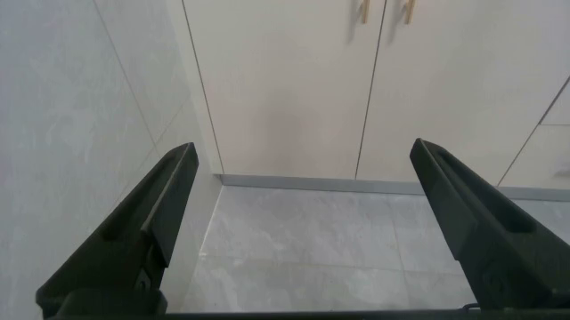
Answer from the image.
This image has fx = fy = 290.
Has pixel (259, 130) got more than 35 cm of space between it and the camera? (yes/no)
Yes

How far does the grey floor located at (303, 250) lie from the point of view of this shot?
80.5 cm

how far pixel (419, 61) from pixel (503, 153)
35.6 cm

How far away from the viewer does pixel (77, 207) sit?
38.5 cm

Can you tell if pixel (329, 122) is closer to the camera than pixel (419, 61)? (yes/no)
No

